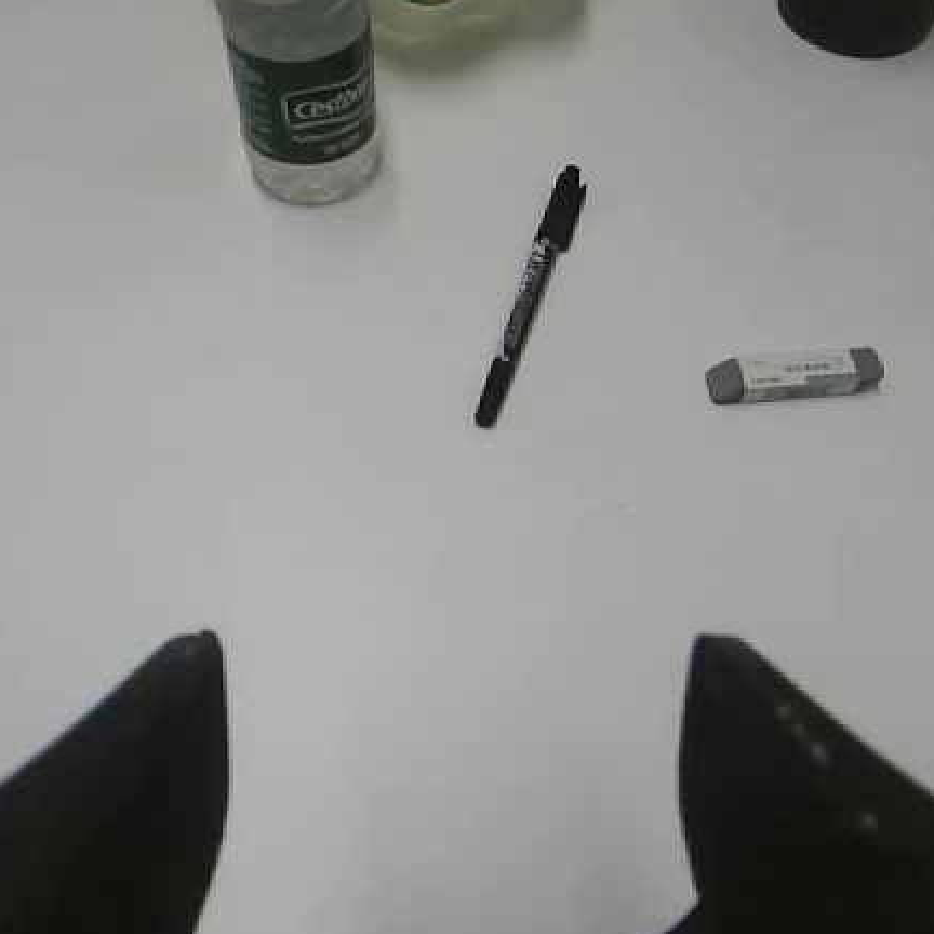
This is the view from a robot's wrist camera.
**Turn this picture upside down. Is the bottle at 290,1 then on the right or left of the black pen at 569,193?**
right

**Would the bottle at 290,1 mostly fit inside a crop of the image's right half?**
no

**If someone viewed this photo upside down, would the bottle at 290,1 look lower than the black pen at 569,193 to them?**
yes

**In a coordinate system for this image where y increases upward, would the black pen at 569,193 get a lower y value than the bottle at 290,1?**
yes

